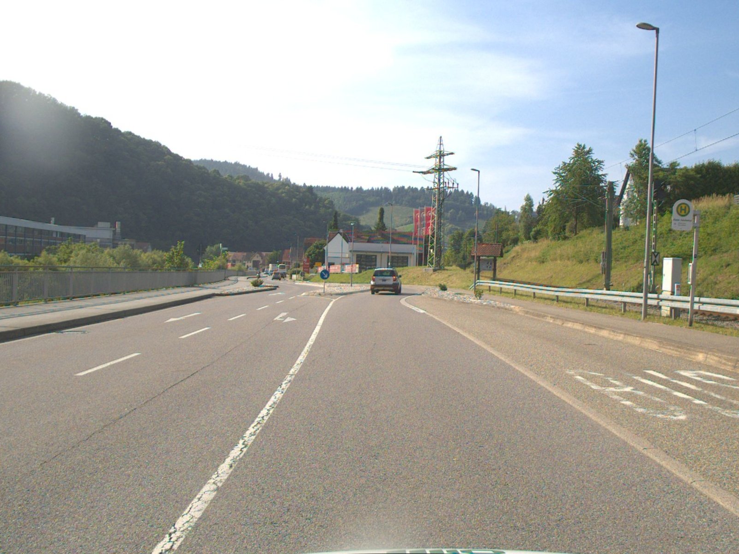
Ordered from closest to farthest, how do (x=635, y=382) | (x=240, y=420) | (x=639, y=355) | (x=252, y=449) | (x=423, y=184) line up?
(x=252, y=449), (x=240, y=420), (x=635, y=382), (x=639, y=355), (x=423, y=184)

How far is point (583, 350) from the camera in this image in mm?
13888

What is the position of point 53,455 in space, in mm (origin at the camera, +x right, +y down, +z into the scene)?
(-2559, 1379, 6188)

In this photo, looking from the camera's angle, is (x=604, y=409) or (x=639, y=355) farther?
(x=639, y=355)

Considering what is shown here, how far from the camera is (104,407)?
831 centimetres

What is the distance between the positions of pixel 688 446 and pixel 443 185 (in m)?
71.7

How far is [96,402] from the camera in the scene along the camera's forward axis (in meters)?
8.55

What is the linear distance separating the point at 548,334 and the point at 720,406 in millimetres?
8983

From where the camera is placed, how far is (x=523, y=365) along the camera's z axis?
11634mm

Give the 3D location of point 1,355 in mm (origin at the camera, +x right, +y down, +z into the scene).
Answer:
(-6327, 1289, 13162)

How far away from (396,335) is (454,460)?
432 inches

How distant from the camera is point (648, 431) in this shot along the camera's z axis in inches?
275

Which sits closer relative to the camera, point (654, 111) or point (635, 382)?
point (635, 382)

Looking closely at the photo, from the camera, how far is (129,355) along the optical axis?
42.9 feet

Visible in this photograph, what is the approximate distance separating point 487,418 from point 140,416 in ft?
11.8

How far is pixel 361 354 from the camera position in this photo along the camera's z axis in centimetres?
1337

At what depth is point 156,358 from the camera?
499 inches

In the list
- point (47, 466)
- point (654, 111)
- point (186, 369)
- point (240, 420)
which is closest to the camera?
point (47, 466)

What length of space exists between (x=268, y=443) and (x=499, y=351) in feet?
25.1

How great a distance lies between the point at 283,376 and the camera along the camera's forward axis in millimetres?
10535

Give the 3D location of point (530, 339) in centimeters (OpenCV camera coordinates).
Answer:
(349, 129, 1605)

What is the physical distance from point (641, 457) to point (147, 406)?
522 centimetres
